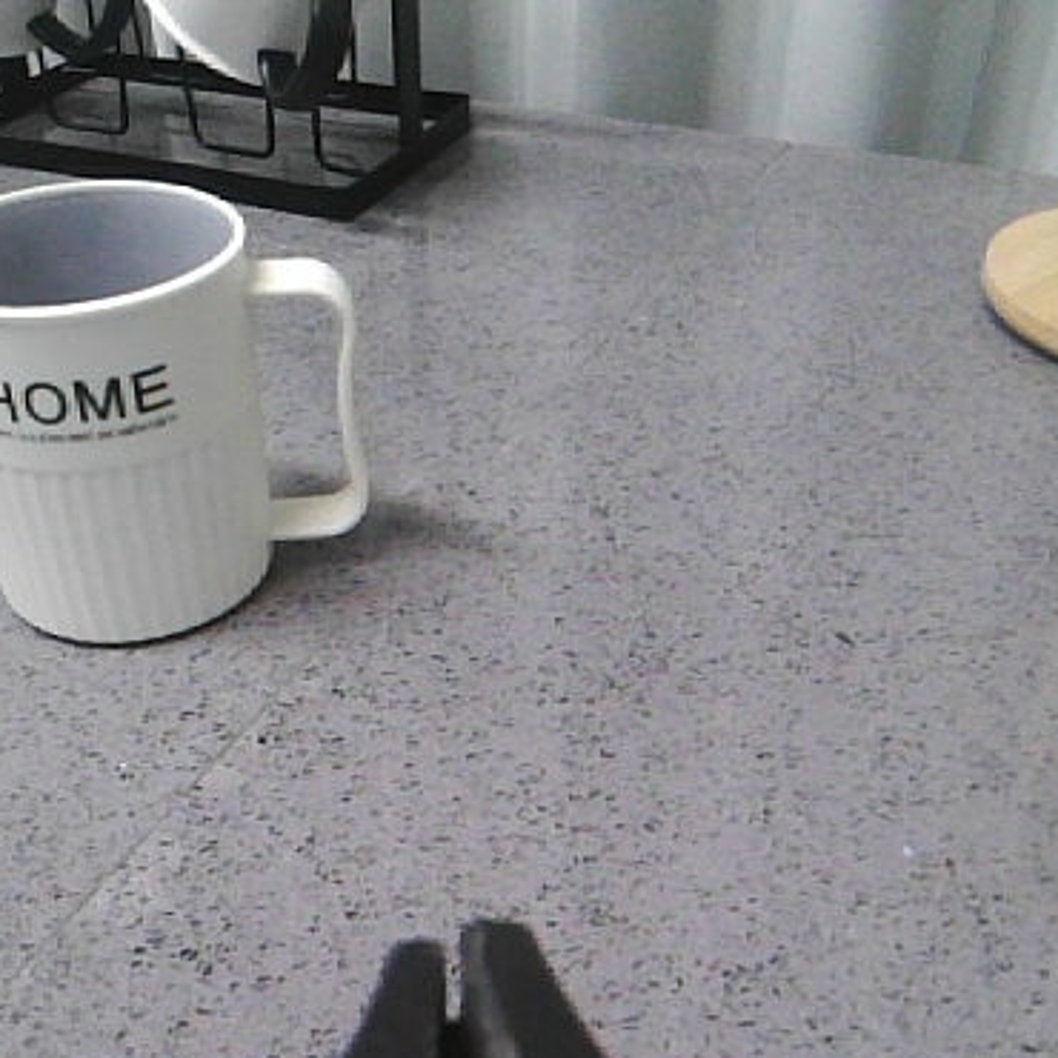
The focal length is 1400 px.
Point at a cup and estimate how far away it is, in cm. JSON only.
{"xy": [67, 370], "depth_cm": 30.7}
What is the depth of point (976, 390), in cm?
48.4
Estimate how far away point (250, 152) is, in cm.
64.5
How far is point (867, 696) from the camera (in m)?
0.356
